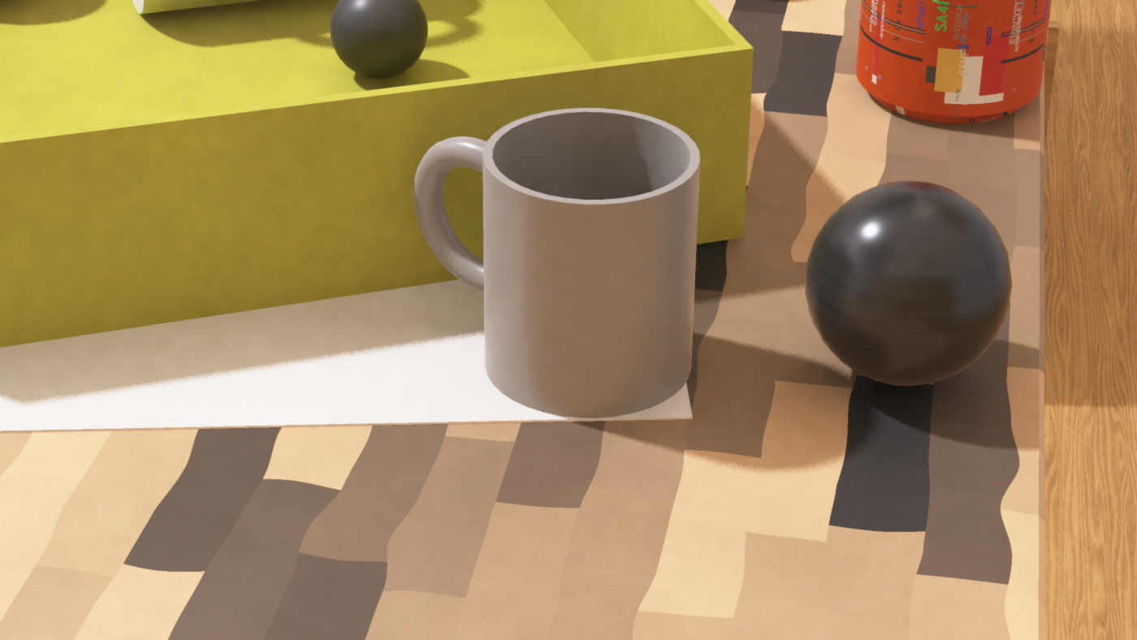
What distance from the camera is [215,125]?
2.581 feet

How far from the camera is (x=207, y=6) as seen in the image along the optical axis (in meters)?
1.04

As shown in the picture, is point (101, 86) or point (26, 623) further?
point (101, 86)

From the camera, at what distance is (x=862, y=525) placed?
71.8 centimetres

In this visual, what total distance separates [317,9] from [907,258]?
387 mm

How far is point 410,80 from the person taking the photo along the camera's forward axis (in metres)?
0.98

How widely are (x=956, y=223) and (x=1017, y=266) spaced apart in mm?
113

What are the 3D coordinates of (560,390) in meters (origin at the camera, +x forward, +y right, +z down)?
(0.763, -0.002, 0.022)

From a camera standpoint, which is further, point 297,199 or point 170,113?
point 170,113

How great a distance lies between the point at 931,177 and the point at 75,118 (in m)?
0.34

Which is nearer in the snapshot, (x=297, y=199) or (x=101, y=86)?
(x=297, y=199)

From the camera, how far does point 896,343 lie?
75.3cm

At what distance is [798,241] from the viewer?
2.866 feet

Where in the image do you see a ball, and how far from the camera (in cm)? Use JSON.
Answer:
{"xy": [908, 283], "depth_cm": 74.6}

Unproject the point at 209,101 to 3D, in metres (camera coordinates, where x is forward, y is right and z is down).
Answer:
(0.963, -0.144, -0.088)

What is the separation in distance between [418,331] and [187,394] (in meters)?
0.08

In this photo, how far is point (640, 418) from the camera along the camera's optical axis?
76.8 cm

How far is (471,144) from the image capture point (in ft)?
2.57
